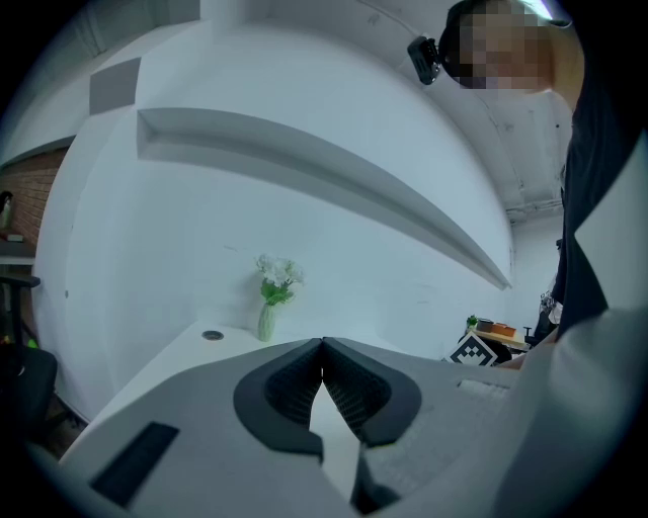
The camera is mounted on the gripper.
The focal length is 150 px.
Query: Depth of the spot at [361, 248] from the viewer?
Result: 27.7 in
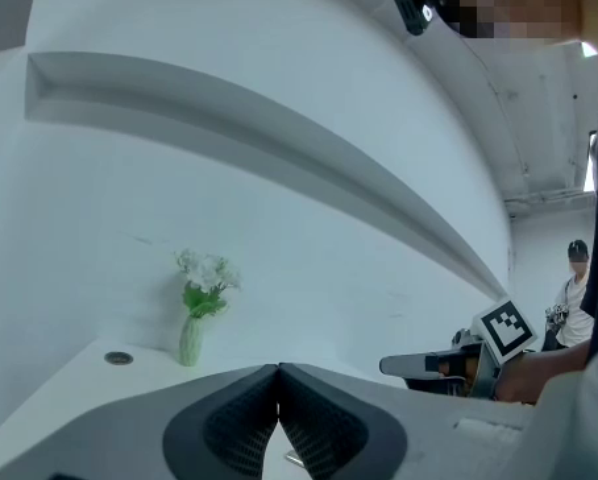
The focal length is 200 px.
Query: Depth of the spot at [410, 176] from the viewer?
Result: 31.5 in
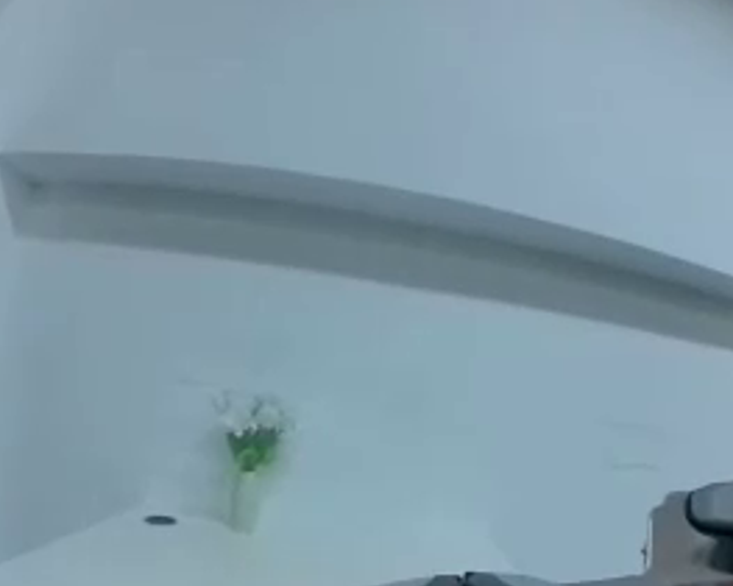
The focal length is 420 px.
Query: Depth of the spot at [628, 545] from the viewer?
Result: 32.3 in
